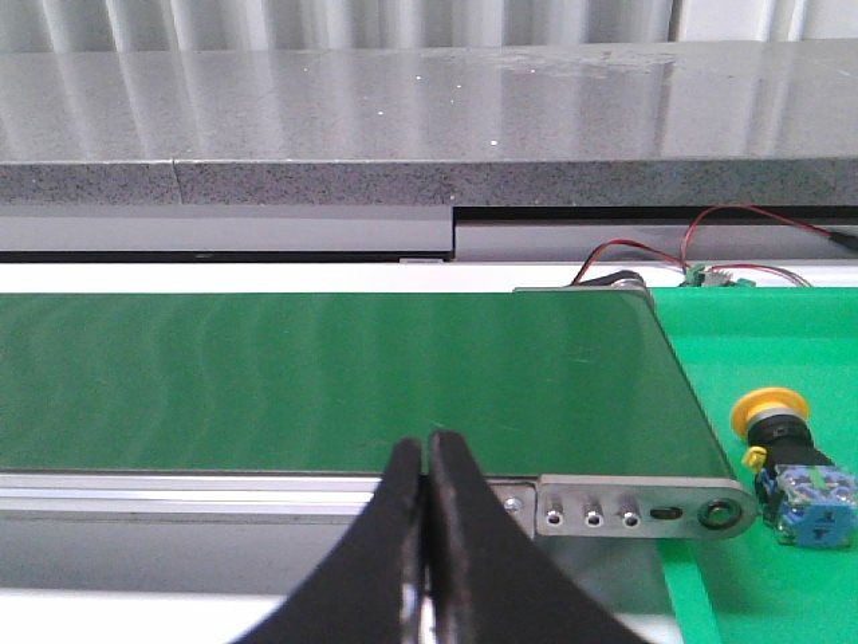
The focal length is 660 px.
Input: If the arm must grab whichever item is horizontally nearer the left edge of the image, which does it take, the green conveyor belt @ (337, 376) or the button @ (792, 466)?
A) the button
B) the green conveyor belt
Output: B) the green conveyor belt
Input: Would packing the green conveyor belt @ (337, 376) away shrink the tally of items left of the gripper in the camera's view?
A) no
B) yes
Output: B) yes
Input: If the robot turns its camera a little to the left, does the button @ (792, 466) move toward the middle of the view?
A) no
B) yes
Output: A) no
